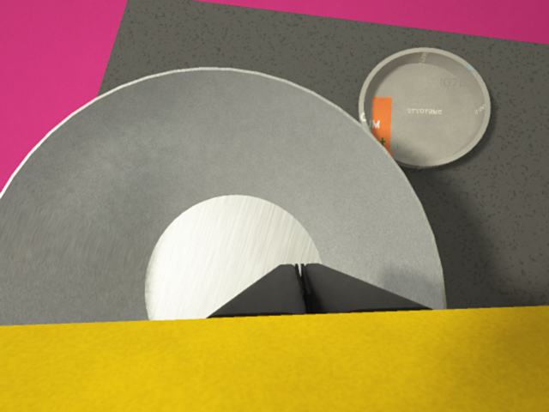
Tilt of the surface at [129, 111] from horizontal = 78 degrees
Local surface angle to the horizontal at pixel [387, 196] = 75 degrees
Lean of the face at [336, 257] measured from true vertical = 44 degrees
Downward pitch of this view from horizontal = 78 degrees
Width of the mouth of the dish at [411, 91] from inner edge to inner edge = 0.07 meters
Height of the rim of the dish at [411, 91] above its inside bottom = 0.01 meters
